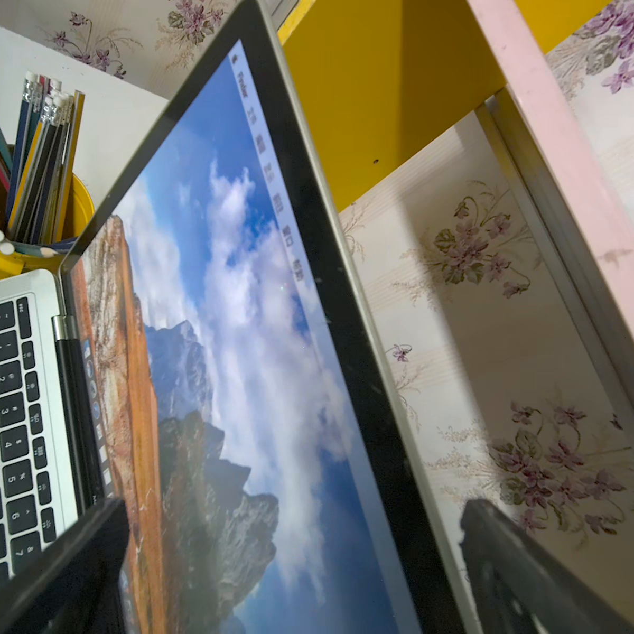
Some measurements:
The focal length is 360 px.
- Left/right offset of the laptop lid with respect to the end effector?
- Just about 1.2 cm left.
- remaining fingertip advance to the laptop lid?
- Something like 3.5 cm.
